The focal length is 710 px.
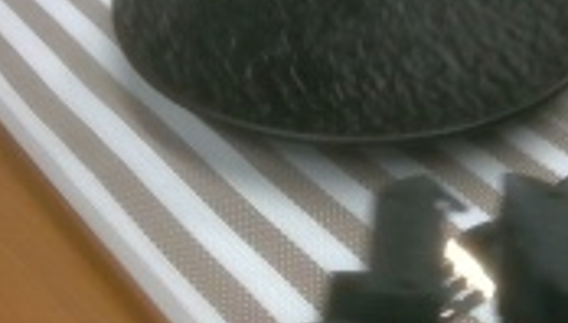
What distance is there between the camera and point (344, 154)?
0.263 m

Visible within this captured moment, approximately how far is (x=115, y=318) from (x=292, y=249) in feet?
0.186

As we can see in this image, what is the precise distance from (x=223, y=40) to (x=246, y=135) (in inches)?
1.86

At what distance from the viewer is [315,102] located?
26.4 cm

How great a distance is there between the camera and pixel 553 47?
0.889 feet

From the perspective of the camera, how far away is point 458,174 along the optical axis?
25.1cm

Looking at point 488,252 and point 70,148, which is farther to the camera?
point 70,148

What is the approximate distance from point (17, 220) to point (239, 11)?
0.414 ft

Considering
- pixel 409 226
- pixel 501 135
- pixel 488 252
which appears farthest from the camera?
pixel 501 135

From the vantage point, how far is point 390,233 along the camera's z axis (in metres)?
0.091

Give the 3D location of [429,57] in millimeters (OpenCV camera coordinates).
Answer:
(60, -43, 286)

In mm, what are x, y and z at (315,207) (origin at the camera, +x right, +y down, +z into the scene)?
(12, 16, 246)

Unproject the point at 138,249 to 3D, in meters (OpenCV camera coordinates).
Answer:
(-0.045, 0.029, 0.239)

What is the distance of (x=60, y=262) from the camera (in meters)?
0.234

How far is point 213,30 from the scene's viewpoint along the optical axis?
0.996 feet

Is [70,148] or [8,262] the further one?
[70,148]

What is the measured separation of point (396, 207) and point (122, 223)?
162mm

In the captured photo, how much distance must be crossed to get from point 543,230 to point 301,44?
8.73 inches

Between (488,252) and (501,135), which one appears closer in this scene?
(488,252)

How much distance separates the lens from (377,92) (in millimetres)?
270

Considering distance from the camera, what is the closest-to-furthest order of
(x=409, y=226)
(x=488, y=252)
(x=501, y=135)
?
(x=409, y=226) < (x=488, y=252) < (x=501, y=135)

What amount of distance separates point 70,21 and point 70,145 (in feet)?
0.276

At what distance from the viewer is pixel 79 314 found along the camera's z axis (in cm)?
21.9
